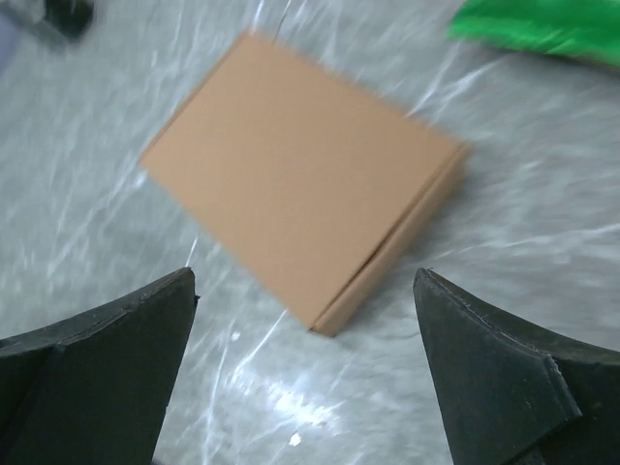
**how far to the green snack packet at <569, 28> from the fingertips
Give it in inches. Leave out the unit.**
11

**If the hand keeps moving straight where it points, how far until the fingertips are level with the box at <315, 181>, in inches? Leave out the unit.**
6

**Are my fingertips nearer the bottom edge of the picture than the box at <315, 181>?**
yes

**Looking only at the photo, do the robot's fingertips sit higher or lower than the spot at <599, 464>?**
higher

